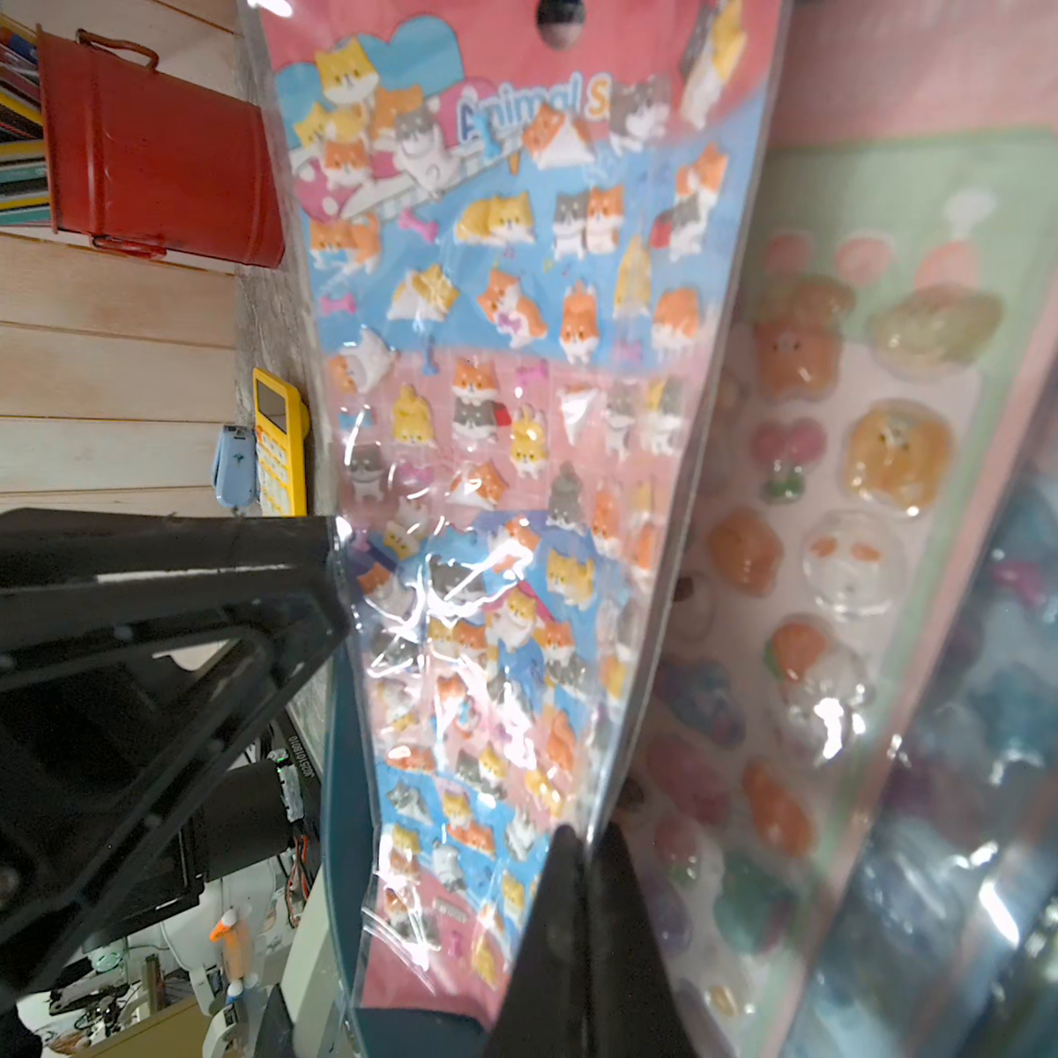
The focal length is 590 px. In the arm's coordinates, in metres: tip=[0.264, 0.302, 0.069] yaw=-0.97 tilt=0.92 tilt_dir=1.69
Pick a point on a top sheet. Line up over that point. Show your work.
Top sheet: at (511, 366)
Spot straight below the gripper: (678, 813)
Offset right in the image ≈ -0.026 m
Offset up in the image ≈ 0.075 m
Image right, in the arm's axes = (cos(yaw), sin(yaw)) = (cos(-0.97), sin(-0.97)) = (0.565, -0.825)
Image up, in the arm's axes = (-sin(yaw), cos(yaw)) = (0.825, 0.565)
Move = offset right × image right + offset up × image up = -0.026 × (0.565, -0.825) + 0.075 × (0.825, 0.565) = (0.047, 0.064) m
Goal = tip + move = (0.264, 0.302) + (0.047, 0.064) = (0.311, 0.366) m
Distance to move = √(0.047² + 0.064²) = 0.079 m
Lined up to begin with (within 0.02 m)? 0.079 ≥ 0.02, so no
